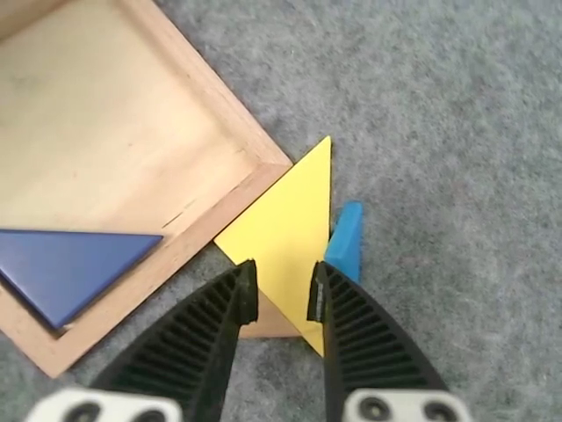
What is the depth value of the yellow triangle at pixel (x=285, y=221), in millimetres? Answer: Approximately 170 millimetres.
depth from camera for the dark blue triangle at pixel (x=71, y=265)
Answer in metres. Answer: Estimated at 0.144 metres.
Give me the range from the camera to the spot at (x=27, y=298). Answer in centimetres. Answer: It's roughly 13.9 centimetres from the lens.
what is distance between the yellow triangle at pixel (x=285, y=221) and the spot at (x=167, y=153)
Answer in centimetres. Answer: It's about 5.7 centimetres.
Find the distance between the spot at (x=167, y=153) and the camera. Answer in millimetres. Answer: Roughly 165 millimetres.
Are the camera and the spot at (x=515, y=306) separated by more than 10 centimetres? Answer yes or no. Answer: Yes
